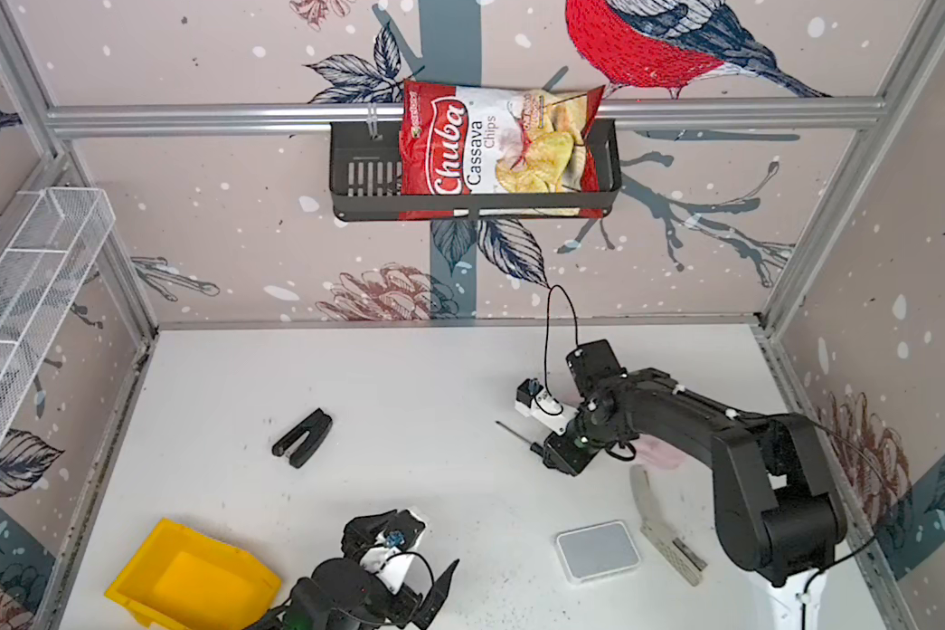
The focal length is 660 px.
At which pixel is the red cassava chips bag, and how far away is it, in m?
(457, 138), 0.891 m
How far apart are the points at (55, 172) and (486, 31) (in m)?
0.647
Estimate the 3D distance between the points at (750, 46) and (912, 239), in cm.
34.0
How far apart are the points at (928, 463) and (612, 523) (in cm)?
42.9
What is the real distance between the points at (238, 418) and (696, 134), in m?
0.854
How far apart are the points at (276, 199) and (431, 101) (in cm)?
33.5
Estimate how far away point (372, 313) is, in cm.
125.8
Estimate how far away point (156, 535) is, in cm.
89.1
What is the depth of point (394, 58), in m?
0.918
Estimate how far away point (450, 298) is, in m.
1.236
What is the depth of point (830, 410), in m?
1.105
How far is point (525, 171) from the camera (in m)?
0.897
